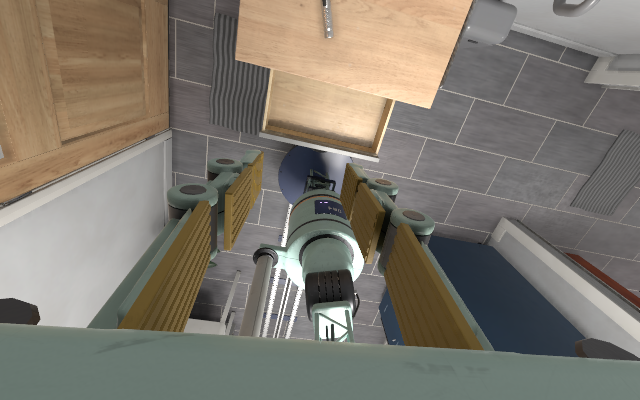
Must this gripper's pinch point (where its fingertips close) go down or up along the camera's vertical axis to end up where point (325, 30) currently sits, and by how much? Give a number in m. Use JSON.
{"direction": "up", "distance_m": 0.493}

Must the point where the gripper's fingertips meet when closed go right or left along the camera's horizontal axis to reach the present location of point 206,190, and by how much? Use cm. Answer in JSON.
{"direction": "left", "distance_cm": 3.9}

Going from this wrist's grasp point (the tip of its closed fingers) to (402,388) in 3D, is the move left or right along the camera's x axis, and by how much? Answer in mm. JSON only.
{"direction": "right", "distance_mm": 21}

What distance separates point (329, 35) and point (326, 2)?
3.17 inches

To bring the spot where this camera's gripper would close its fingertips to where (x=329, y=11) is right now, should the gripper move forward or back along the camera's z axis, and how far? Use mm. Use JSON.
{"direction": "forward", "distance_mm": 583}

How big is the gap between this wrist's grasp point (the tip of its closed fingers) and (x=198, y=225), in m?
0.106

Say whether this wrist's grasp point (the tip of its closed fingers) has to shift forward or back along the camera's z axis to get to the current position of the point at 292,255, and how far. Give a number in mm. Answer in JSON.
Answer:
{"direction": "forward", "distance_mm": 763}

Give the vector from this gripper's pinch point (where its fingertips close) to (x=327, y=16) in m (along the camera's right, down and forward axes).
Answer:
(0.034, -0.520, 0.587)

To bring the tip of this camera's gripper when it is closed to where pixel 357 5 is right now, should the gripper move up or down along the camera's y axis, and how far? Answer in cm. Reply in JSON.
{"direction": "up", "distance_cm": 56.5}

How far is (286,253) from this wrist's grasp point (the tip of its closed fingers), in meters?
0.792

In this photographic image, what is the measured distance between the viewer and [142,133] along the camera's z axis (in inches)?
58.49

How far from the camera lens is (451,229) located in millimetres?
2236

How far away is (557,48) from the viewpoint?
5.480ft

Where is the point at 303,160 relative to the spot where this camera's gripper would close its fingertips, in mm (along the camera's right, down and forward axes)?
(-88, -230, 1454)

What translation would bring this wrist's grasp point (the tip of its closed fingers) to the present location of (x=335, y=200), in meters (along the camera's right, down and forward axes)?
(0.078, 0.012, 0.948)

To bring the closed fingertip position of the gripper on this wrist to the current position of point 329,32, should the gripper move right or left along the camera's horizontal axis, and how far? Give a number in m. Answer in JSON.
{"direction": "right", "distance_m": 0.040}

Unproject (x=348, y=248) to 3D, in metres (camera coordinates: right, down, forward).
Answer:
(0.100, 0.171, 0.958)

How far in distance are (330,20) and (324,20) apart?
0.057ft

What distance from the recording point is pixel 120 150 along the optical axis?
132.1 cm

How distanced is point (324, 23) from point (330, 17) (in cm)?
2.3
